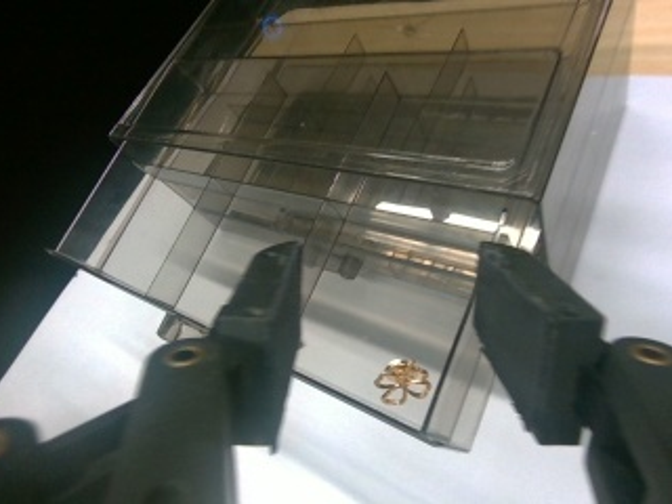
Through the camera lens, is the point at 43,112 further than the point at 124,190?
Yes

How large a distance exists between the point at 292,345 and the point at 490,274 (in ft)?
0.138

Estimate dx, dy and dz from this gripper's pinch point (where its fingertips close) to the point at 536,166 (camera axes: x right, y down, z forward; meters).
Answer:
(0.045, -0.030, 0.015)

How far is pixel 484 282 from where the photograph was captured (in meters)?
0.095

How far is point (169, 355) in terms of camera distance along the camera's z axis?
0.233 feet

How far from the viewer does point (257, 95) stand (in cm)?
25.3

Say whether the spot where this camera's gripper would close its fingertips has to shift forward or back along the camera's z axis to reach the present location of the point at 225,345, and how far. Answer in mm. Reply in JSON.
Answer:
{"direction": "back", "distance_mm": 39}

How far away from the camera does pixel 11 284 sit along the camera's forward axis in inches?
15.15

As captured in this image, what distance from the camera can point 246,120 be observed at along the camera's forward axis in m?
0.249

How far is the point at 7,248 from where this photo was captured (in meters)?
0.379

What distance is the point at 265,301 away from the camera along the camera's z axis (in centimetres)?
7.9

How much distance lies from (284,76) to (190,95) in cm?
6.7

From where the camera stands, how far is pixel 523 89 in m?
0.150

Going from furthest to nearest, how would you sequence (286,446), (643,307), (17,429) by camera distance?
(286,446) → (643,307) → (17,429)

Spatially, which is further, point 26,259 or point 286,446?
point 26,259

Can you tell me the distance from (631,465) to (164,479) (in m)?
0.060

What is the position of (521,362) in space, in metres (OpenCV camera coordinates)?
(0.033, 0.019, 0.079)

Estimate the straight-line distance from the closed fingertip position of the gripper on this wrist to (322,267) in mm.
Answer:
160

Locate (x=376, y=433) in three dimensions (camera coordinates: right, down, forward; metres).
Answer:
(0.020, 0.087, 0.219)

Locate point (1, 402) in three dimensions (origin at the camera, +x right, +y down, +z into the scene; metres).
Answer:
(-0.259, 0.116, 0.358)

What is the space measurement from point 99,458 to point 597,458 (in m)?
0.072

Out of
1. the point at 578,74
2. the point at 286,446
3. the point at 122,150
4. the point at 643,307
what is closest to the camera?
the point at 578,74

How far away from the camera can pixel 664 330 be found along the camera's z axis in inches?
7.27

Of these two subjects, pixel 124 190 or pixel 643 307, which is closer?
pixel 643 307

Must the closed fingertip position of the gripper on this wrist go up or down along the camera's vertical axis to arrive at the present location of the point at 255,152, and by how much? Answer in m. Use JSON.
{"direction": "up", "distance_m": 0.048}

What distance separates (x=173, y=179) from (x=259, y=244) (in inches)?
2.87

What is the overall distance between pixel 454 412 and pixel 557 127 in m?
0.088
